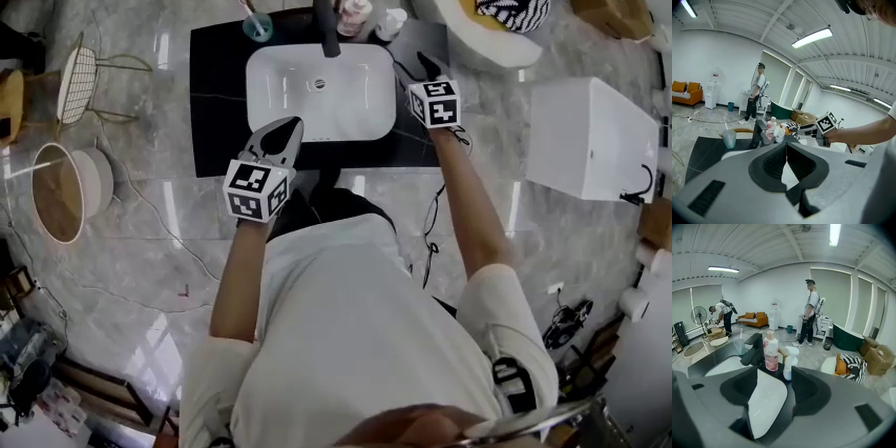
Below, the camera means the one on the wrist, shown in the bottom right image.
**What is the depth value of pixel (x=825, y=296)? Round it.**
approx. 6 ft

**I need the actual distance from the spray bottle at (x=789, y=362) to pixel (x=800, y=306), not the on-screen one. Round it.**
approx. 8 ft

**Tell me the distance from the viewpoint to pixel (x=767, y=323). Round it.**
approx. 10 ft

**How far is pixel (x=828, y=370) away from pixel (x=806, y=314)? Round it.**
approx. 4 ft

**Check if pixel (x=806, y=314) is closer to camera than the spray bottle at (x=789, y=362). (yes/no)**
no

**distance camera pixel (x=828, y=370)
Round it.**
approx. 3 ft

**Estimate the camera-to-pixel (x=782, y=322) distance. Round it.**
approx. 9 ft

